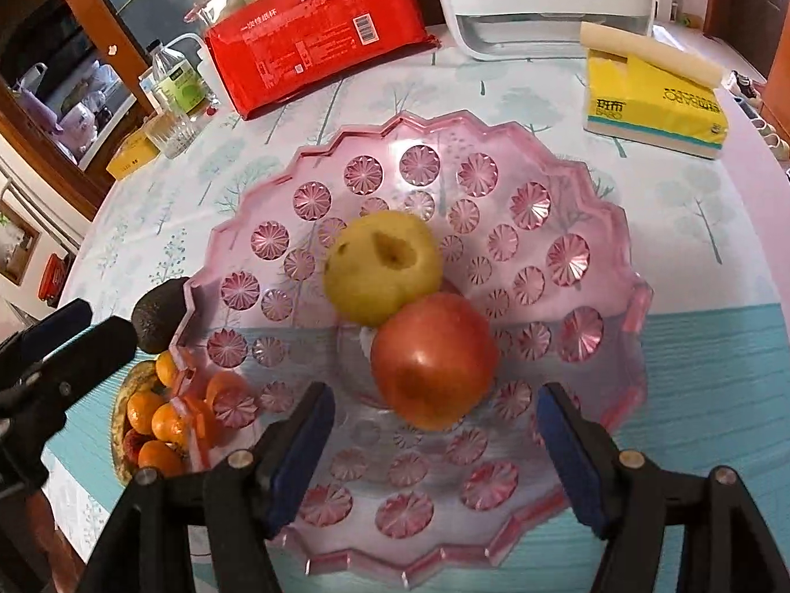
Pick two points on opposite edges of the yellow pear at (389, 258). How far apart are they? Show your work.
Physical span: about 7.0 cm
Edge pixels: (327, 298), (432, 232)
Span in pixels = sqrt((432 - 327)^2 + (298 - 232)^2) = 124 px
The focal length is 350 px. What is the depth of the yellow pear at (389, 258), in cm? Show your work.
Distance from the camera = focal length * physical span / span in pixels = 350 * 7.0 / 124 = 19.8 cm
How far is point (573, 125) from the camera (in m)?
0.286
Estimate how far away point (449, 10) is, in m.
0.299
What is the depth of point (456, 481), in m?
0.153
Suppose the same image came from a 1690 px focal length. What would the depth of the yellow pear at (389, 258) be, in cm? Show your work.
Distance from the camera = focal length * physical span / span in pixels = 1690 * 7.0 / 124 = 95.4 cm
